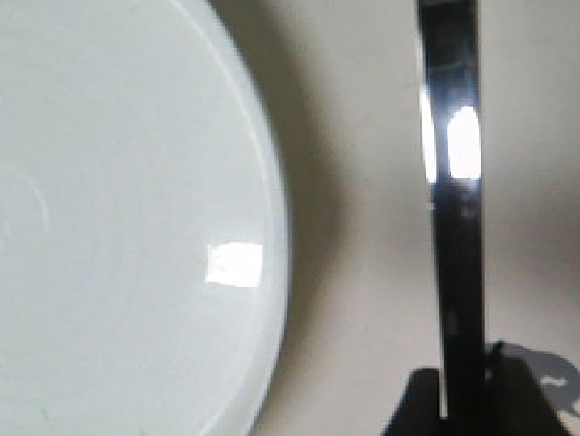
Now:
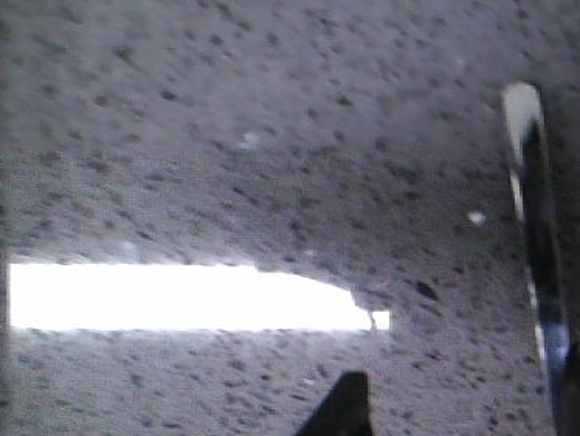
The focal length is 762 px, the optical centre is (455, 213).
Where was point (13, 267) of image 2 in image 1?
out of view
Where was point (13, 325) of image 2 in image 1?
out of view
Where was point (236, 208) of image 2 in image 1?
out of view
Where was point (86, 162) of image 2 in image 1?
out of view
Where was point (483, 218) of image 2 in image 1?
out of view
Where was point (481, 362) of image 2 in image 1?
out of view
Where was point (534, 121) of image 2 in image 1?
out of view
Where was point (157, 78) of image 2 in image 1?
out of view
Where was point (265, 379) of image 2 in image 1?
out of view
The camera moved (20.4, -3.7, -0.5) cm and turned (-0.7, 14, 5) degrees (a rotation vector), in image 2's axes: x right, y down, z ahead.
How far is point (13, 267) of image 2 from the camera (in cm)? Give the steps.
In image 1: out of view, so can't triangulate
Estimated depth ≈ 18.7 cm
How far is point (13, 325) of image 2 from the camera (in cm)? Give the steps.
In image 1: out of view, so can't triangulate
Estimated depth ≈ 18.9 cm
